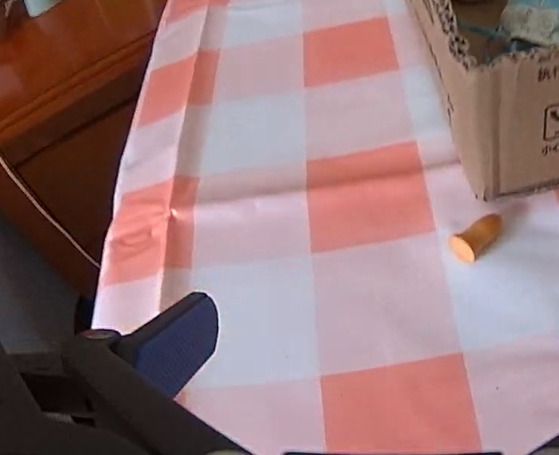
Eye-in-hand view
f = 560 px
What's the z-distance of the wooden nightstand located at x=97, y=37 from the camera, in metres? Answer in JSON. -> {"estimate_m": 0.547}
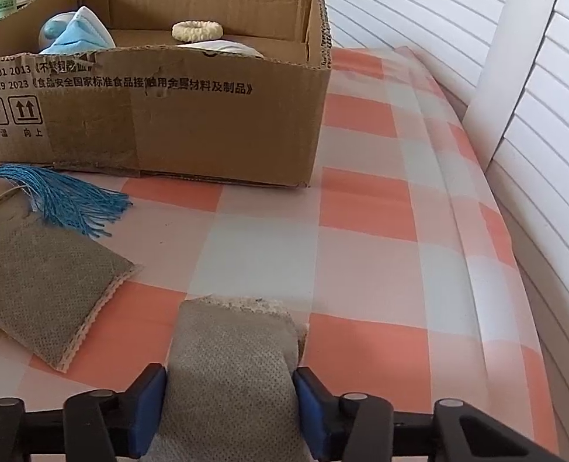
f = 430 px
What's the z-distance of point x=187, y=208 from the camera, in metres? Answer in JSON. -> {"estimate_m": 0.235}
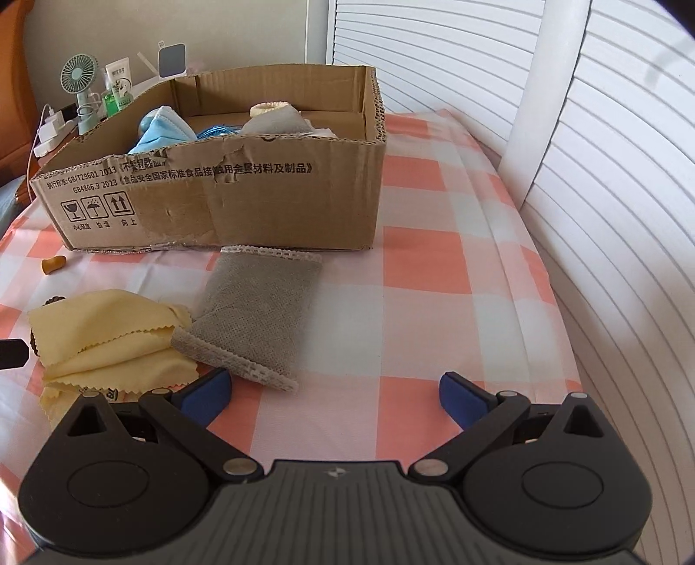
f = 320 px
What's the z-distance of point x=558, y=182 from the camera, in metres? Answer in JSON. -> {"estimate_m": 0.244}
